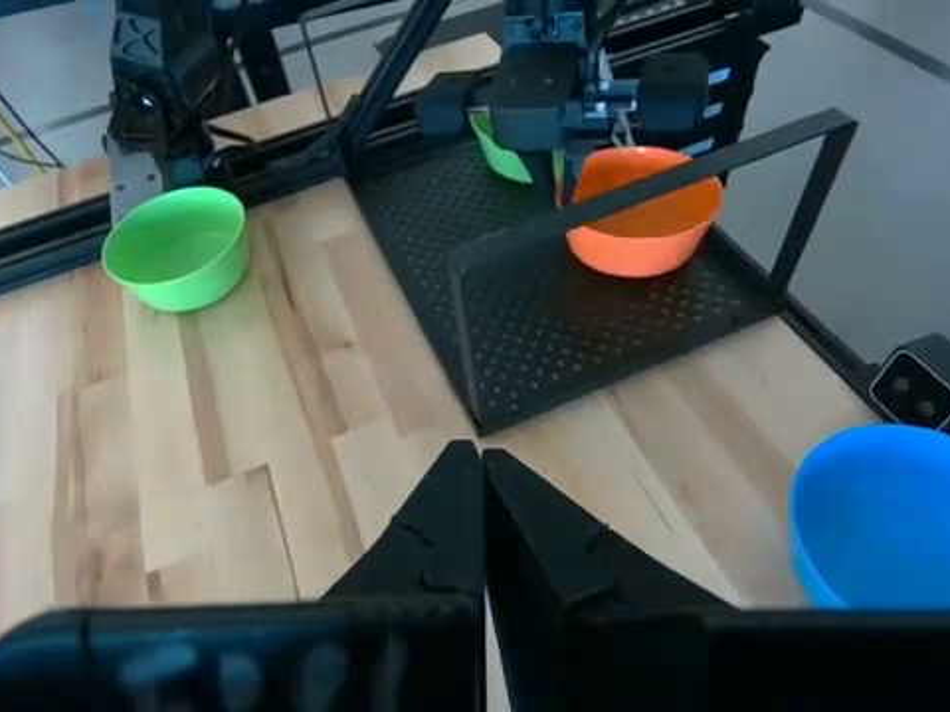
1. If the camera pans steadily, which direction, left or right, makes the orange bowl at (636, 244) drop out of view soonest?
Left
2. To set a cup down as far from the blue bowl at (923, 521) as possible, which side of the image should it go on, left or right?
Left
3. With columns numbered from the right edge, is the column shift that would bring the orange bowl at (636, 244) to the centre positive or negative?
Positive
